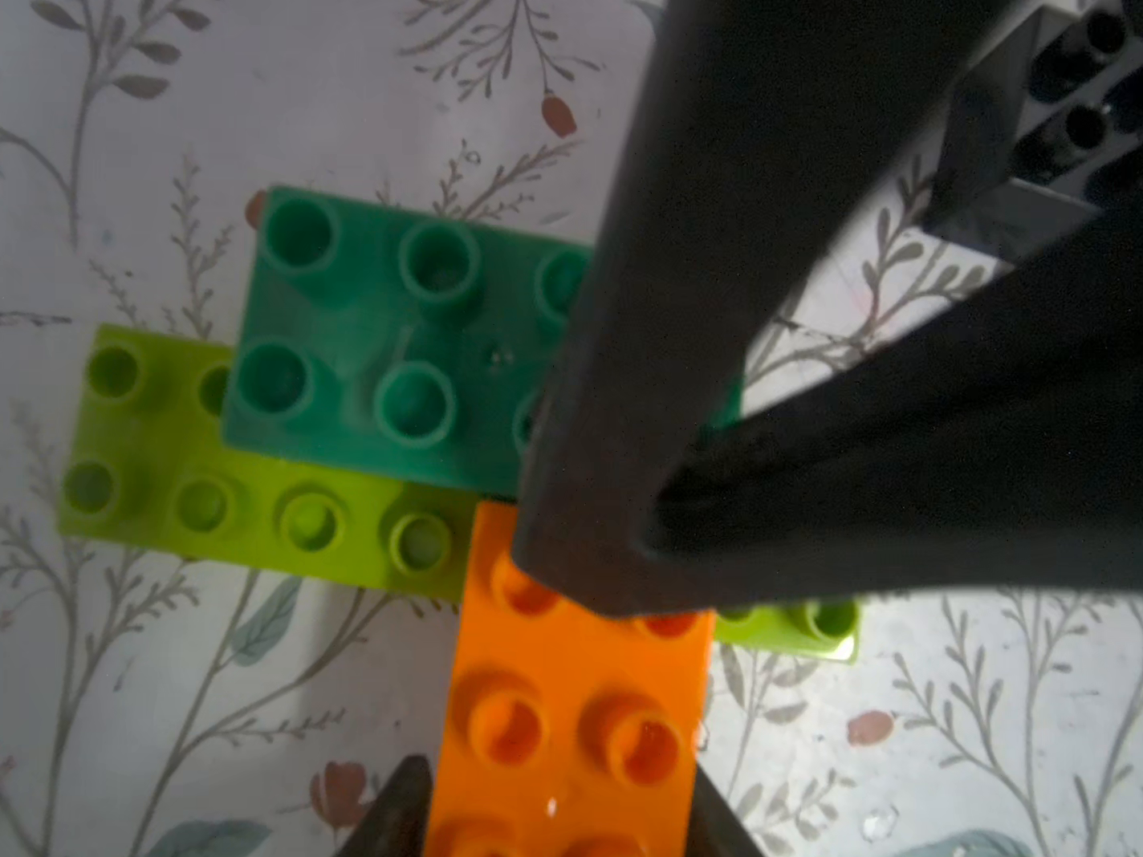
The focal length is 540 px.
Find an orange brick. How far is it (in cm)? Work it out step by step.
Location: (575, 750)
Endpoints: (444, 731), (696, 768)
Apparent size = √((696 - 444)² + (768 - 731)²) = 255 px
Physical size ≈ 3.4 cm
Distance = focal length · physical size / apparent size = 540 · 3.4 / 255 = 7.2 cm
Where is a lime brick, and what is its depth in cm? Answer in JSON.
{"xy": [255, 509], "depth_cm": 8.4}
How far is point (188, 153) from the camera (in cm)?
9.7
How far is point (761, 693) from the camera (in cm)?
9.9
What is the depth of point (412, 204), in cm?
9.9
